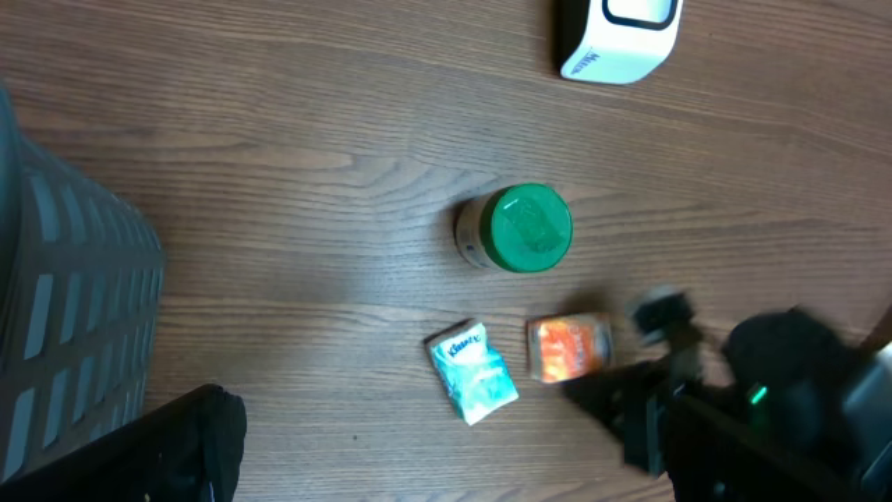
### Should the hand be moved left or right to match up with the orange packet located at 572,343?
Right

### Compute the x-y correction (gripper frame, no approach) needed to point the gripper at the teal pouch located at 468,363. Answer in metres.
Right by 0.018 m / down by 0.171 m

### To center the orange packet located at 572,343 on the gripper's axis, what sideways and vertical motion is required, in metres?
Right by 0.111 m / down by 0.179 m

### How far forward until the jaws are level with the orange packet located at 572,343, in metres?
0.256 m

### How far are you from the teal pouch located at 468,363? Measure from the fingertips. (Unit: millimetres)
280 mm

